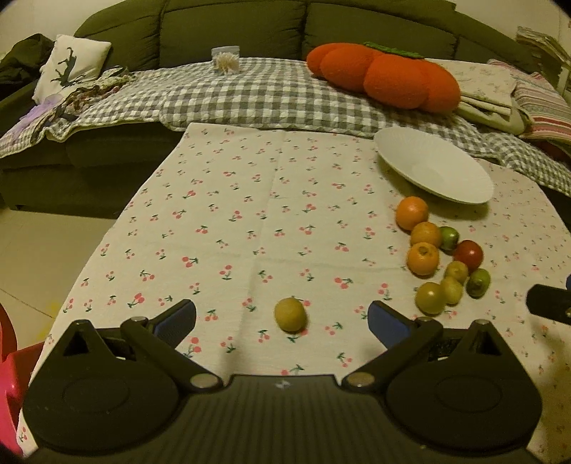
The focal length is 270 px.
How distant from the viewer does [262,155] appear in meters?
0.393

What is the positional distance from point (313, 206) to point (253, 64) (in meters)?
0.638

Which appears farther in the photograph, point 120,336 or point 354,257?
point 354,257

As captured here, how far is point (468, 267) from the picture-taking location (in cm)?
23.4

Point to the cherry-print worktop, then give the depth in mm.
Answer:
(249, 213), 301 mm

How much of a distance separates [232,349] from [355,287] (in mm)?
123

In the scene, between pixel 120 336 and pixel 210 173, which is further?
pixel 210 173

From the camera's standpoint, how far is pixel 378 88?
1.322 ft

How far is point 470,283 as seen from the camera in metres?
0.223

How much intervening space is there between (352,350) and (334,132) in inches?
14.78

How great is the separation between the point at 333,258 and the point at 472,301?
16.0 centimetres

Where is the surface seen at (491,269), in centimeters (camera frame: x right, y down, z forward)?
(25.4, 3.6, 24.8)

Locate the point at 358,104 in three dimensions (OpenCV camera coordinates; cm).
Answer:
(14.7, -25.8, 44.6)

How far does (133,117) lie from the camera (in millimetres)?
453

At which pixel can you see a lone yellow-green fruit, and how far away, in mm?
[290,314], 200 mm

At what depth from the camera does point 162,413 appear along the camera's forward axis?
0.146 feet

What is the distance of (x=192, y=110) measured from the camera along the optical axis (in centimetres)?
44.6

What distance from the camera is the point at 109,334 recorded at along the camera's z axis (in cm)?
8.2

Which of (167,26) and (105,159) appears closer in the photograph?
(105,159)
